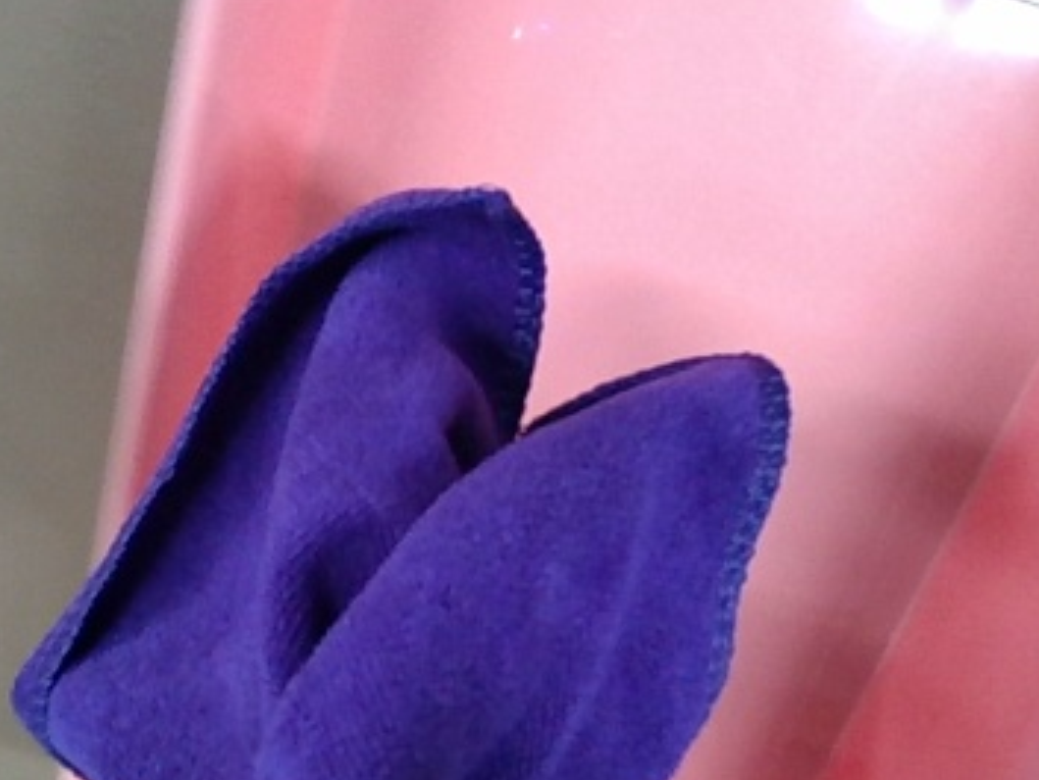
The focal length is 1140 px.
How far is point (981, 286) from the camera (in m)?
0.319
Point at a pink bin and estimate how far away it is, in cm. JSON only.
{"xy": [963, 110], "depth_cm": 30.0}
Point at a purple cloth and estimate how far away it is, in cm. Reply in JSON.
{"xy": [384, 619], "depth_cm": 17.0}
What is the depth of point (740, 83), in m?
0.302
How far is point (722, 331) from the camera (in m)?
0.330
